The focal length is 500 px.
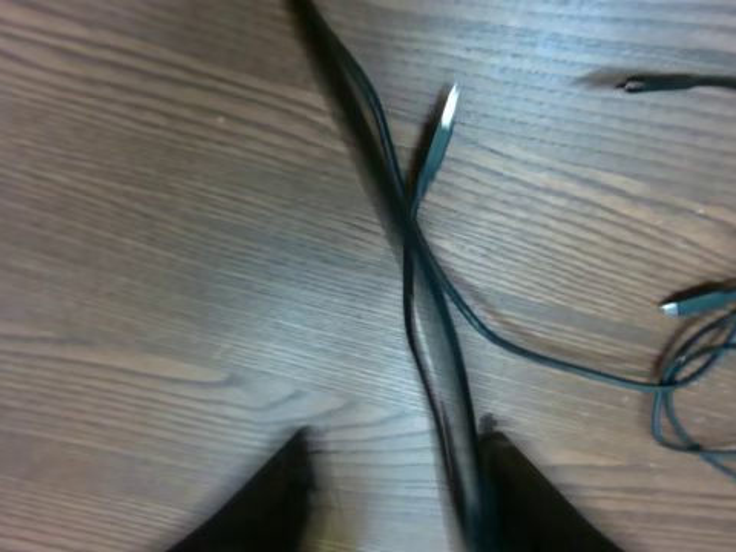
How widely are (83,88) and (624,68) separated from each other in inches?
9.36

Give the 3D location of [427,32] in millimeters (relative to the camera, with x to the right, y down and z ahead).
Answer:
(25, -102, 208)

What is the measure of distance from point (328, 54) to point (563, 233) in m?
0.138

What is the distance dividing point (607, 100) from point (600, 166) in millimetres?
29

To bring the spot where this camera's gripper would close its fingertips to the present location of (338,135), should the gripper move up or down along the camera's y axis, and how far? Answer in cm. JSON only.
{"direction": "up", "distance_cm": 9.8}

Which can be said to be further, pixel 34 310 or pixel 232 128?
pixel 34 310

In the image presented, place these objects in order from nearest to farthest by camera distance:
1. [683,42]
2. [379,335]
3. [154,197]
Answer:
[683,42] < [154,197] < [379,335]

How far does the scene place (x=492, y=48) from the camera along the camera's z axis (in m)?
0.208

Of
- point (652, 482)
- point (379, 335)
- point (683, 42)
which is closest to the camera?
point (683, 42)

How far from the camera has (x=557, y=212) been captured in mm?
236

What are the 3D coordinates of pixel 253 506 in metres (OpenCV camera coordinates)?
(-0.015, 0.030, 0.065)

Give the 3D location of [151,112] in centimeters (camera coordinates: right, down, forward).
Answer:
(-9.7, -7.4, 23.2)

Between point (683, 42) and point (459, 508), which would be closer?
point (683, 42)

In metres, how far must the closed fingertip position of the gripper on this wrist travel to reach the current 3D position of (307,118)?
0.172

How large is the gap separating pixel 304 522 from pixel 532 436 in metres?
0.248

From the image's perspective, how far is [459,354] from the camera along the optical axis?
0.274m

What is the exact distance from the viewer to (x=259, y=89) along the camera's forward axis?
0.733 feet

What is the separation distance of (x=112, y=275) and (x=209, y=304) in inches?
2.00

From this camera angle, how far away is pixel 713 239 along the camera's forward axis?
0.772 ft

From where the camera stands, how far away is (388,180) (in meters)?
0.235

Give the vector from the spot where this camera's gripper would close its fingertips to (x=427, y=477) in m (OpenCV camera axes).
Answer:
(0.032, 0.095, 0.221)

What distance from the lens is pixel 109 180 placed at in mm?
247

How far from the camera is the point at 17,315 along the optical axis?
0.930 feet

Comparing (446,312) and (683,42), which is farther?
(446,312)

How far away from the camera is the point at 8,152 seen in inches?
9.64

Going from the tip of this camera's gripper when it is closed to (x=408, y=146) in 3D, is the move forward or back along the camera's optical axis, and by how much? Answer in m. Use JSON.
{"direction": "forward", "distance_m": 0.133}

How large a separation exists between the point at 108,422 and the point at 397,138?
243 mm
